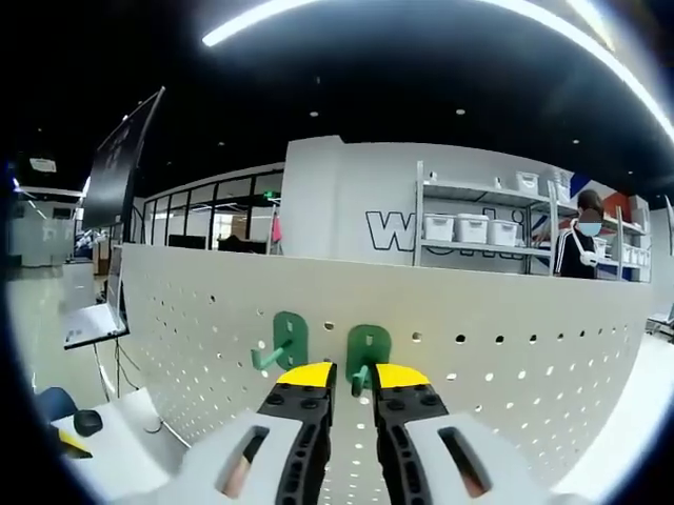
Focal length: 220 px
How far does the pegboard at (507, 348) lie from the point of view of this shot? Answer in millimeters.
about 101 millimeters
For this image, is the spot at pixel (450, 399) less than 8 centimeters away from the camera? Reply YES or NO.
NO
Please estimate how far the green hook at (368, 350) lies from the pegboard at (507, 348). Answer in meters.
about 0.086 meters
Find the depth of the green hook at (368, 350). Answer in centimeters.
about 12.1 centimeters
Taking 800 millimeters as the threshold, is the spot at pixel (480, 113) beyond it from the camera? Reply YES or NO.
YES
